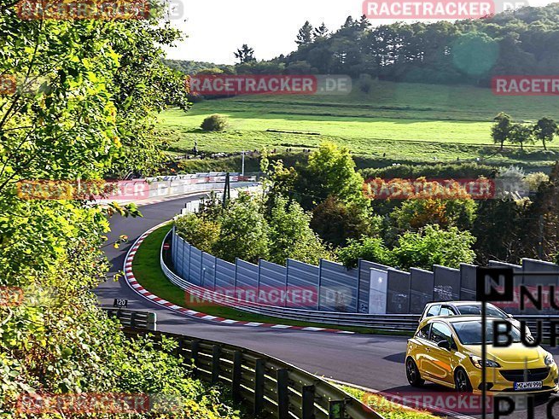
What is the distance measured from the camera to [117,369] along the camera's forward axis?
14.6m

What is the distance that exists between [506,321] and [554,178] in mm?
44653

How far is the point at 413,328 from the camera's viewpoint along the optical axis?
92.9ft

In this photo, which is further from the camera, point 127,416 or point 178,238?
point 178,238

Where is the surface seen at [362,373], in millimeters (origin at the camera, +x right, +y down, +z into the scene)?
(2012, 3983, 18991)

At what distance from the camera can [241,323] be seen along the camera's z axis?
35288mm

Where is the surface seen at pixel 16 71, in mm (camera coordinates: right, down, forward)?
(-3529, -1856, 10435)

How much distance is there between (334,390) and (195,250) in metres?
38.2

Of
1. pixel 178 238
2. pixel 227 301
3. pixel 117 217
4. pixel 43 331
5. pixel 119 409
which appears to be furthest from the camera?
pixel 117 217

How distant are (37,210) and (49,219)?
8.2 inches

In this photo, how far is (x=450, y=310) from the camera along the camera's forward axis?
17.8 m

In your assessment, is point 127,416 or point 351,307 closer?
point 127,416

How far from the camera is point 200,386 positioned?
17.1 metres

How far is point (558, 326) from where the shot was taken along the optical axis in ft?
77.0

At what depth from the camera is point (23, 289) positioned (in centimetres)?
997

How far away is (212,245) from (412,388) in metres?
34.6

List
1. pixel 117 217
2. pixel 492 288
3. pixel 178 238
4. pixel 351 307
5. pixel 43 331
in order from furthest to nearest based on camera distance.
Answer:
pixel 117 217 > pixel 178 238 > pixel 351 307 > pixel 492 288 > pixel 43 331

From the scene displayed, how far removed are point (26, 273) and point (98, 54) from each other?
3.34 m

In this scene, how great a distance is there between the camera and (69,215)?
1187cm

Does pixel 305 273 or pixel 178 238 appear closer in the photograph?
pixel 305 273

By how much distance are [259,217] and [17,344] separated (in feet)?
130

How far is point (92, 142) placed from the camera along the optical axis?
36.7 feet

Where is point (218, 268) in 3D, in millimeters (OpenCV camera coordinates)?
(-3498, 3399, 44987)
